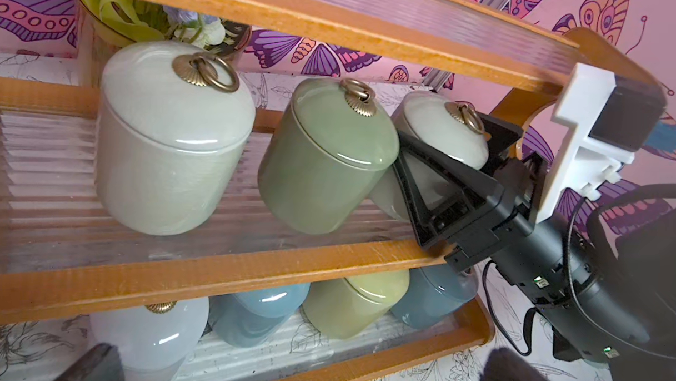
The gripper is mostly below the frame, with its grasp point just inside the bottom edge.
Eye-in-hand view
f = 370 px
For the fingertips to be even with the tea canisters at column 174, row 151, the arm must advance 84 mm.
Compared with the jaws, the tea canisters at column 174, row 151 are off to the left.
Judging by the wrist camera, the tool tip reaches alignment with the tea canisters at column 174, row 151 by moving up.
